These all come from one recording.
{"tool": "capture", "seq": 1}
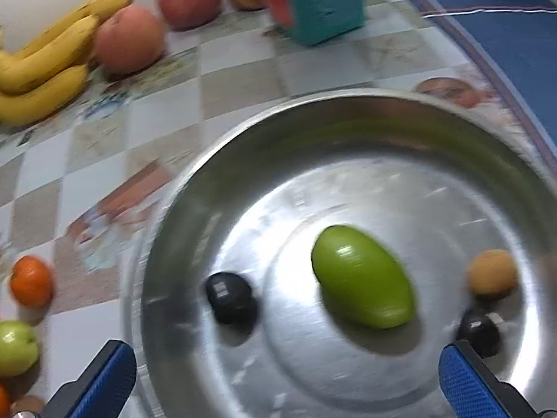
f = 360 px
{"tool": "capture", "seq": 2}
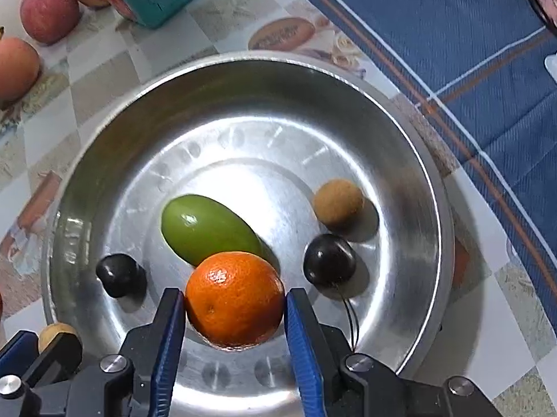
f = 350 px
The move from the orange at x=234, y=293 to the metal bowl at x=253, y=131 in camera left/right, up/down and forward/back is 1.3 cm right, 7.7 cm up and 10.9 cm forward.
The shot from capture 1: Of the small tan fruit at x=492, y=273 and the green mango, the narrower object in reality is the small tan fruit.
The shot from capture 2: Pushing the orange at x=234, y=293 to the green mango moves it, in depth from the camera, farther
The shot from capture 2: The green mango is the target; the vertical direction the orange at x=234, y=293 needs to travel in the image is up.
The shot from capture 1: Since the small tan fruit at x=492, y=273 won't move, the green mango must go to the right in the image to meet it.
